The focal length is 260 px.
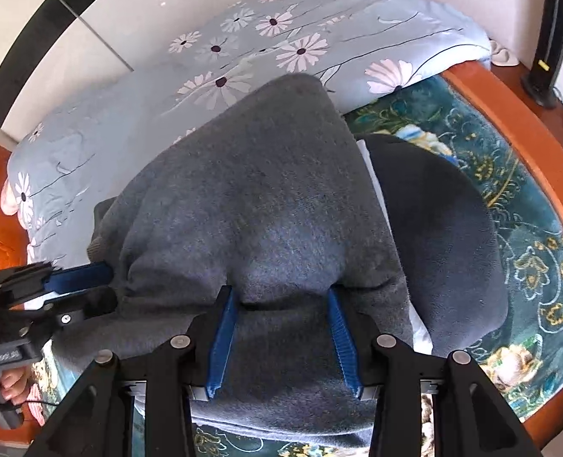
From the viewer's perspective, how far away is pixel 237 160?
0.134m

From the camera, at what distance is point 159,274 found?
0.497 feet

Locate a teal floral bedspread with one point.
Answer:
(537,274)

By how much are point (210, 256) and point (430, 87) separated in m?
0.586

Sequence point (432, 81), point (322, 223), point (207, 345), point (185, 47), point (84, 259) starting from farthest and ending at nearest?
point (185, 47) → point (84, 259) → point (432, 81) → point (322, 223) → point (207, 345)

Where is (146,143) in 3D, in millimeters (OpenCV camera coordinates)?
(-394, -247, 663)

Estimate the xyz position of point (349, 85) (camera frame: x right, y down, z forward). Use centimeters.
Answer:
(14.0, -29.5, 47.1)

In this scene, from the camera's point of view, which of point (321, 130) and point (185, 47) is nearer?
point (321, 130)

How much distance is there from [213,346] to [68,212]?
3.348 feet

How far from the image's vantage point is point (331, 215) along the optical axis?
111mm

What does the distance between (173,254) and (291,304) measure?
0.078 meters

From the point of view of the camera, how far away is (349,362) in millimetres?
76

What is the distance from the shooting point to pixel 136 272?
0.159m

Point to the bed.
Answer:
[527,240]

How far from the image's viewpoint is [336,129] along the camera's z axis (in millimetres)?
124

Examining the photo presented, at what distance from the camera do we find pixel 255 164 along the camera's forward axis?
0.129 m

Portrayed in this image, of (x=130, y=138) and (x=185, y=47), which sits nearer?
(x=130, y=138)

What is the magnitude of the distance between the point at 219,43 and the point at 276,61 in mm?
363

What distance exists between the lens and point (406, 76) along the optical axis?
0.441 m
